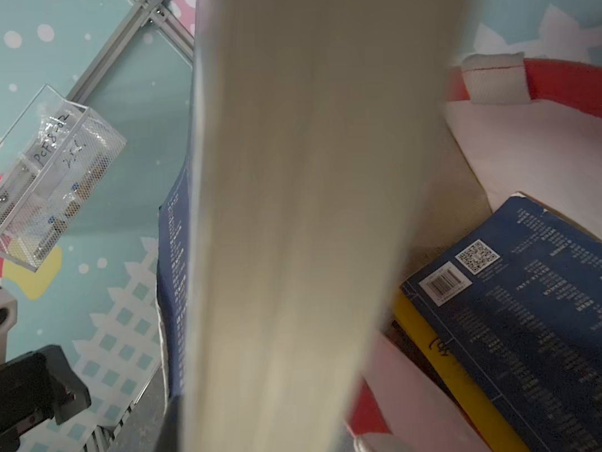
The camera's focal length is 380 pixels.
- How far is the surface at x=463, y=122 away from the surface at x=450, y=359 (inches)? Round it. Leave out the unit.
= 7
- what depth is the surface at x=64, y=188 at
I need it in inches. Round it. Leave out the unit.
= 21
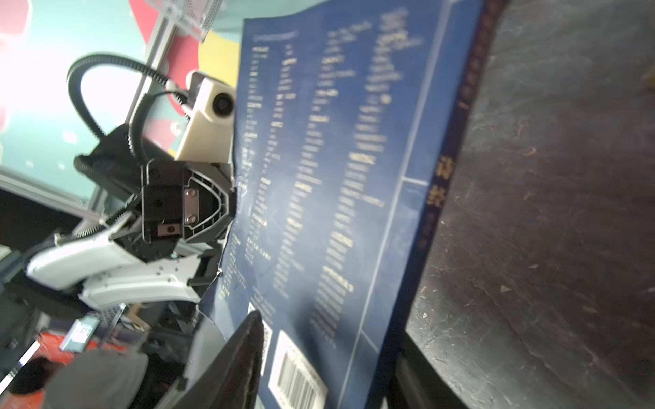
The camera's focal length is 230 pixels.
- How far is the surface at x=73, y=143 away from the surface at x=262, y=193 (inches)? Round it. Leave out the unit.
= 28
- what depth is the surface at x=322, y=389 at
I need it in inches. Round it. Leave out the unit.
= 3
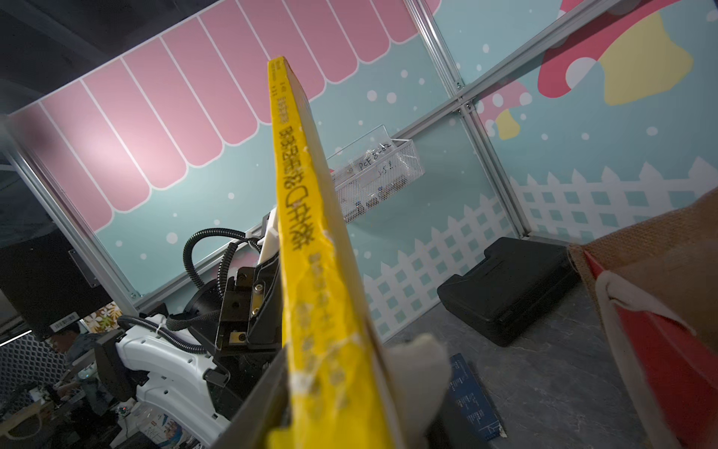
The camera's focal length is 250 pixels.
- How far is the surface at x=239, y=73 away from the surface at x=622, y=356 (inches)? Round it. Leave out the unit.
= 32
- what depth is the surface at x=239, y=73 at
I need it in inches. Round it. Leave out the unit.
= 25
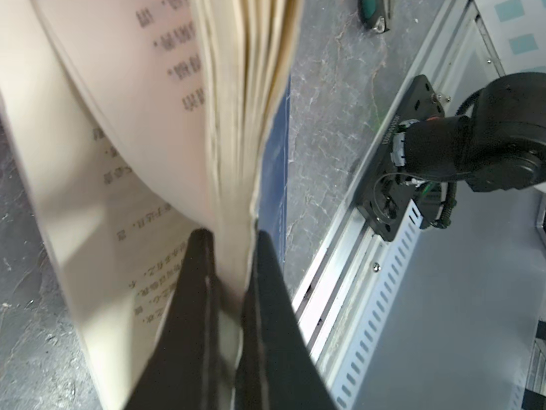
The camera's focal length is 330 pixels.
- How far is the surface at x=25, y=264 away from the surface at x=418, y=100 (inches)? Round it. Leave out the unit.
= 18
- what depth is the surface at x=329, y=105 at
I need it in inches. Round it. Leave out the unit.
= 14
